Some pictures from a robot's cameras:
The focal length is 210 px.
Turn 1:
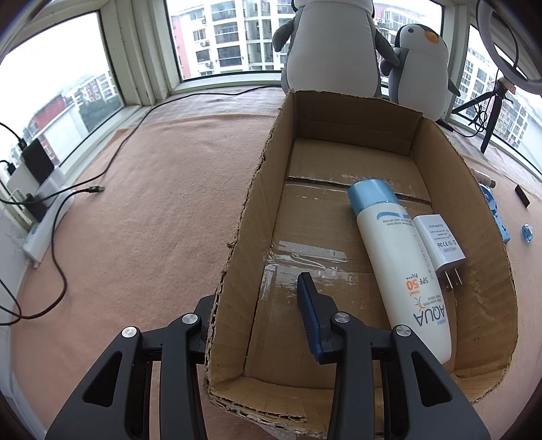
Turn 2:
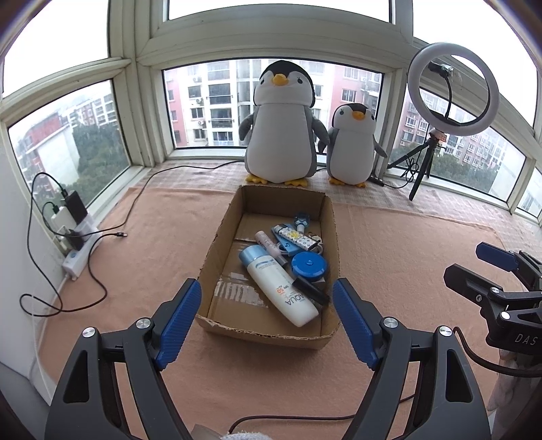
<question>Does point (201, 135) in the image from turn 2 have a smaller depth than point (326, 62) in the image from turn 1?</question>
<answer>No.</answer>
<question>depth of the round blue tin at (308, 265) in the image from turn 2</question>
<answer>0.280 meters.</answer>
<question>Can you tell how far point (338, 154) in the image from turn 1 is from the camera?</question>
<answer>0.210 meters.</answer>
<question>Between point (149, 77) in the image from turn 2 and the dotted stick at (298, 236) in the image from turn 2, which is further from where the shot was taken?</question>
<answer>Point (149, 77) in the image from turn 2.</answer>
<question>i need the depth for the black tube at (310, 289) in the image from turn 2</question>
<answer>0.257 meters.</answer>
